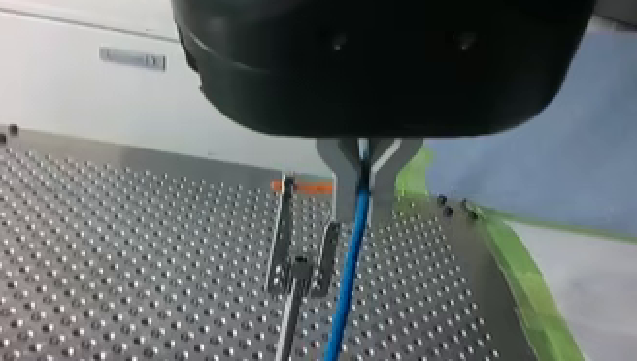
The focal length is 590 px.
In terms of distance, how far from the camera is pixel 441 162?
3.029 feet

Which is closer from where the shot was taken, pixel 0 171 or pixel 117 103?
pixel 0 171

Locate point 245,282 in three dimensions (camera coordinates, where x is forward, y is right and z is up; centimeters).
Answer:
(47.9, -5.9, -8.3)

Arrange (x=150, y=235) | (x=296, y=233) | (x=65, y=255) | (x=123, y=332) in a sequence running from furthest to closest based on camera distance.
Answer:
1. (x=296, y=233)
2. (x=150, y=235)
3. (x=65, y=255)
4. (x=123, y=332)

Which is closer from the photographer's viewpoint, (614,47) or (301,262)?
(301,262)

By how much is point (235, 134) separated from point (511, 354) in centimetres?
79.0

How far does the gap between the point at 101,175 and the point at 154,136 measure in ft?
1.83

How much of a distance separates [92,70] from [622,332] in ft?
3.14

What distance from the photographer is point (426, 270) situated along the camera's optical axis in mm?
552

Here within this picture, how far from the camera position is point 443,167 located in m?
0.92

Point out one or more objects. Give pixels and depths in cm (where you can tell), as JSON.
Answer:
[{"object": "blue cable", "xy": [342, 295]}, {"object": "clip", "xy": [301, 274], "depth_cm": 28.9}]

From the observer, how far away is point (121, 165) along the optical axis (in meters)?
0.63

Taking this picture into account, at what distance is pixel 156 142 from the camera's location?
45.42 inches

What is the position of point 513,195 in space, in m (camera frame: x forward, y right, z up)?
(0.878, 0.289, -0.022)

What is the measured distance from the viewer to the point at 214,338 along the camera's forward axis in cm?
41.3

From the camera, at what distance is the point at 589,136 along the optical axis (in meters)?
0.94

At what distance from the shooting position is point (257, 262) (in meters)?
0.51

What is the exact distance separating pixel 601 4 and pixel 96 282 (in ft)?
3.68
